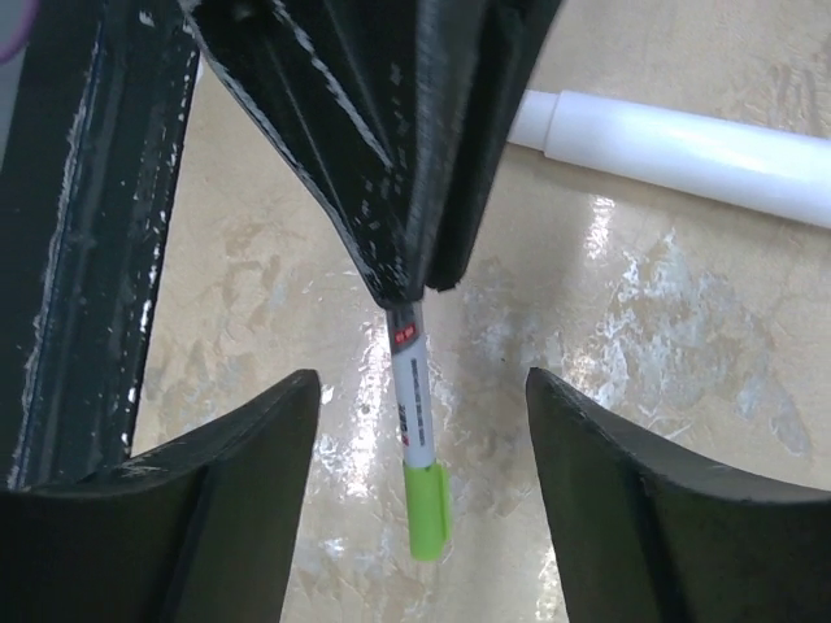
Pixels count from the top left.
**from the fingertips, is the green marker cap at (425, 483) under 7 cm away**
yep

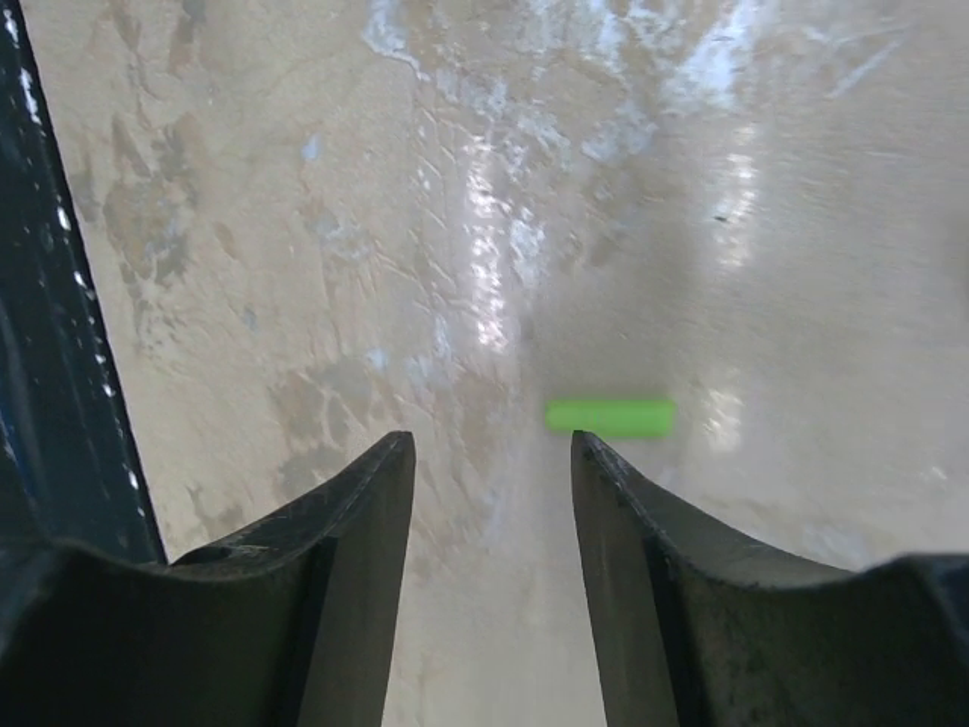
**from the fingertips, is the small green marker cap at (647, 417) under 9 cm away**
yep

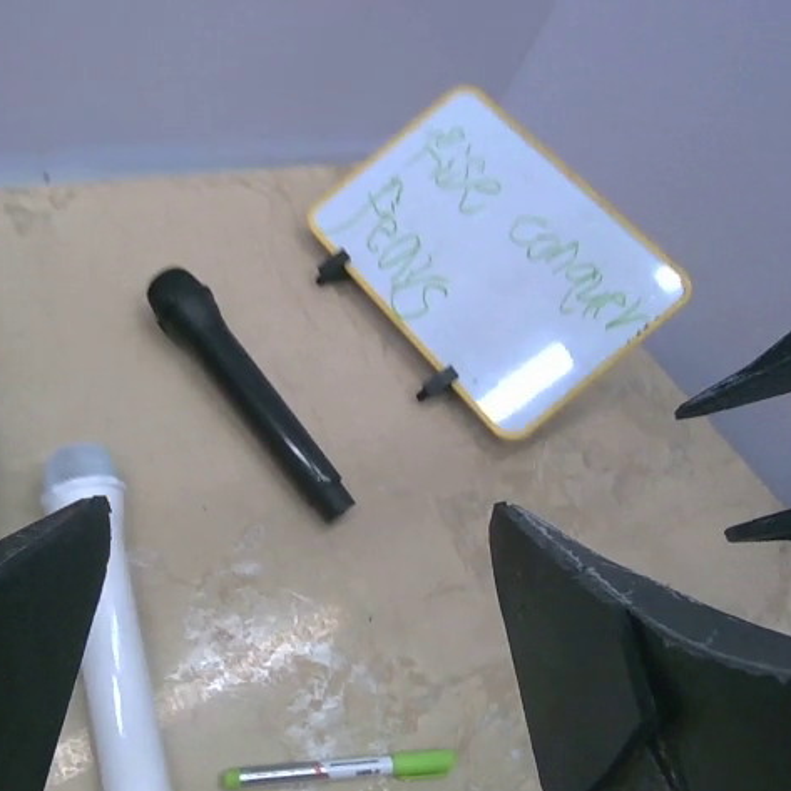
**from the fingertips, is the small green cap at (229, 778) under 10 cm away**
nope

